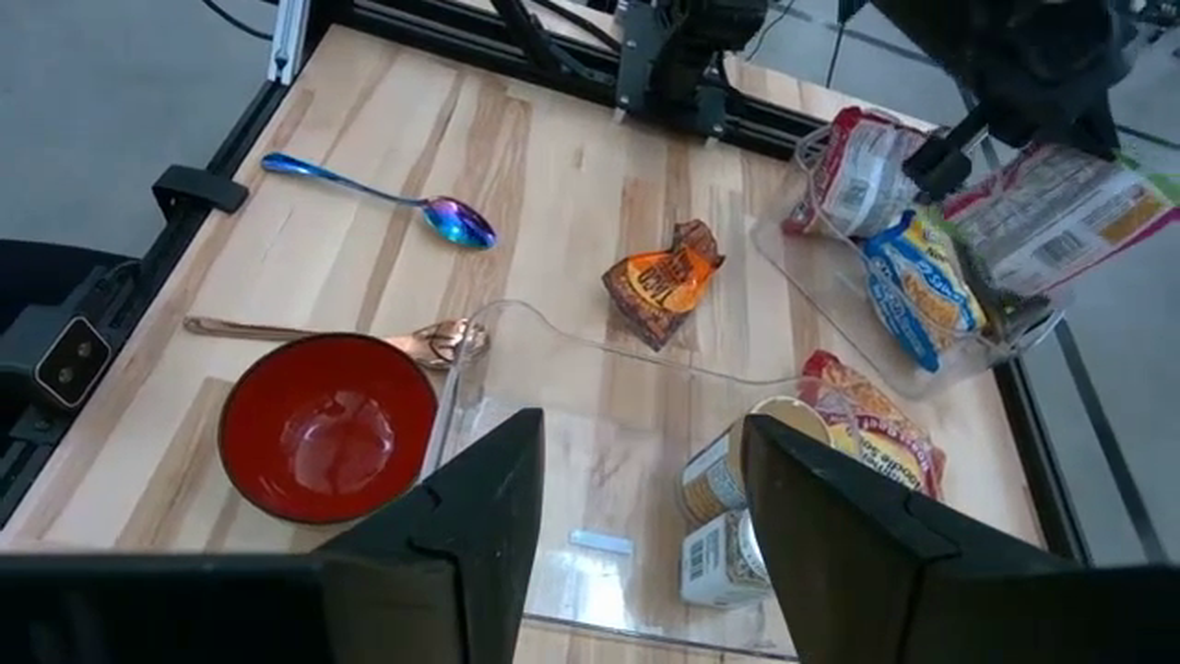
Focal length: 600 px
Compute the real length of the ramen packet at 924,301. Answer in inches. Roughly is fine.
5in.

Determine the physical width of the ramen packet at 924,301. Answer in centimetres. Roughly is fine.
9cm.

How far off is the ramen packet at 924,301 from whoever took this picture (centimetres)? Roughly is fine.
56cm.

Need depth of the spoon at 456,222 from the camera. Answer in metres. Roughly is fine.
0.49m.

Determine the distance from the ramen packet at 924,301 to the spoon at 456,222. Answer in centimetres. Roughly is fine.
43cm.

